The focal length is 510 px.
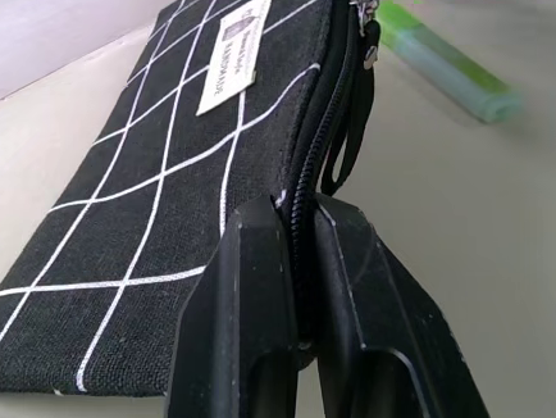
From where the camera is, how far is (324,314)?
0.075 metres

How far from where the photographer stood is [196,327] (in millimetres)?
66

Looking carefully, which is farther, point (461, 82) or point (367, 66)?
point (461, 82)

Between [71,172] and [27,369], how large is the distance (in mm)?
90

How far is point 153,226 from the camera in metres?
0.143

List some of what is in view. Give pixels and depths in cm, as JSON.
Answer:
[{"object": "black white-gridded fabric pouch", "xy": [213, 126], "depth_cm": 15.4}]

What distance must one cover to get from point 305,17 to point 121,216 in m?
0.082

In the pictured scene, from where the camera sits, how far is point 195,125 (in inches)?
6.45

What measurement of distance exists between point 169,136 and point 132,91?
0.064 metres

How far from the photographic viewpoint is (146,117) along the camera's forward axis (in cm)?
19.5

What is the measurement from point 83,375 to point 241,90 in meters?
0.090

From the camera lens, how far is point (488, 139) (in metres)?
0.255

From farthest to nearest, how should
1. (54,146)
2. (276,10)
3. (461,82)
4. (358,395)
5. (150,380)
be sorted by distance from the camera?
(461,82) > (54,146) > (276,10) > (150,380) > (358,395)

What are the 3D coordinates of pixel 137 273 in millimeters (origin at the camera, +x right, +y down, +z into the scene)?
(-37, 17, 134)

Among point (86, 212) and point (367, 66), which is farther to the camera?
point (86, 212)

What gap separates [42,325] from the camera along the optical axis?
0.461 feet

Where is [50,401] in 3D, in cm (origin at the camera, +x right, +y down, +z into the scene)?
(-6.6, 5.6, 14.5)

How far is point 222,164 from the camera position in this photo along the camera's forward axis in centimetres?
13.7
